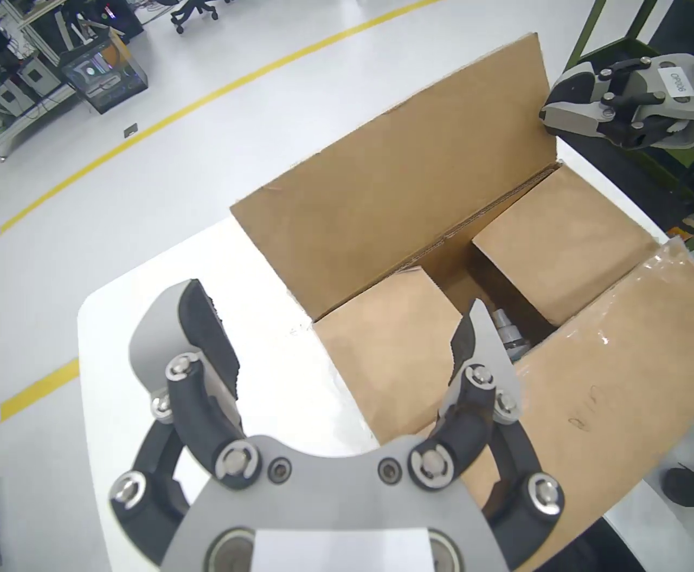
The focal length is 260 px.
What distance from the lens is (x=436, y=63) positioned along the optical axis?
1510 millimetres

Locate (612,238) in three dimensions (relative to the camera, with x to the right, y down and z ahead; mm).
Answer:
(263, -49, 229)

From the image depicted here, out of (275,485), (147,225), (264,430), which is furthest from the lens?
(147,225)

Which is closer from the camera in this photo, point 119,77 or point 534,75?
point 534,75

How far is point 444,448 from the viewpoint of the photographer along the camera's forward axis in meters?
0.06

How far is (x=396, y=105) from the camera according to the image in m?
0.18

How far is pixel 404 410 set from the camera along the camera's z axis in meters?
0.20

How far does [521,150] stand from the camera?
23.6cm

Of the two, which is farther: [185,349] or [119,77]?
[119,77]

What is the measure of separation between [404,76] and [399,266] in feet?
5.98

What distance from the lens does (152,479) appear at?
6.4 centimetres

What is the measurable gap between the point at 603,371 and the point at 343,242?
22.5 cm

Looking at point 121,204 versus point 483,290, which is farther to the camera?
point 121,204

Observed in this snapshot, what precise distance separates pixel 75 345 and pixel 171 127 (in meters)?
1.48

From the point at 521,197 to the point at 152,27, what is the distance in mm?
4211

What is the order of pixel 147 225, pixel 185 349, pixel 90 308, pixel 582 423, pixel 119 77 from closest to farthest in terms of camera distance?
pixel 185 349 → pixel 582 423 → pixel 90 308 → pixel 147 225 → pixel 119 77

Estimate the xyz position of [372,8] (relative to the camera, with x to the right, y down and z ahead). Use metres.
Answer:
(0.277, -2.203, 1.878)

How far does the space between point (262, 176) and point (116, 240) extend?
35.48 inches

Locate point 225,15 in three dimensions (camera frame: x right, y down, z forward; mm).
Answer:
(-1066, -2612, 2266)

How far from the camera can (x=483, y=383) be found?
8.1 centimetres

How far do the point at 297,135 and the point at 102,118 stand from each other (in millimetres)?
1801

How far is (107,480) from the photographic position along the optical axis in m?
0.37

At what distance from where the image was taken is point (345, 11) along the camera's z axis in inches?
75.58
